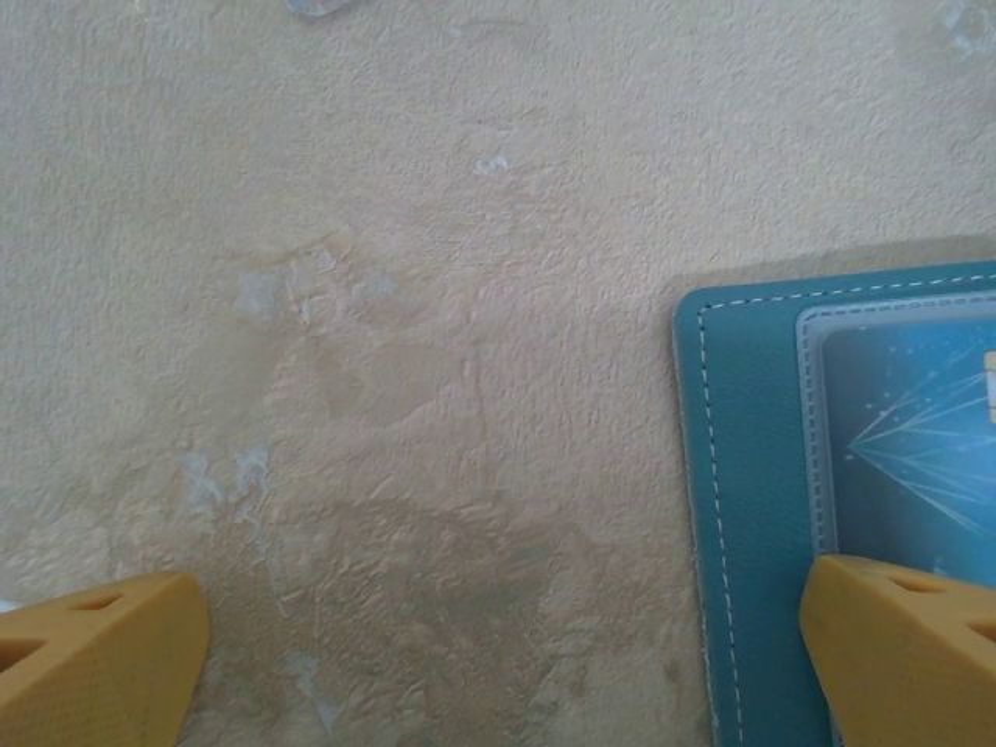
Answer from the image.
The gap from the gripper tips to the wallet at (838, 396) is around 0.06m.
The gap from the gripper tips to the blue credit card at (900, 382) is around 0.07m.
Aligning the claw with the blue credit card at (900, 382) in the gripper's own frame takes 0.06m to the right and 0.03m up.
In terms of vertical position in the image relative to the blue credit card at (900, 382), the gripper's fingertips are further down.
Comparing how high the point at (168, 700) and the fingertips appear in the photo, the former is lower.
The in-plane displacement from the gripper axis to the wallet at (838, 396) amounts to 0.05m to the right and 0.03m up.
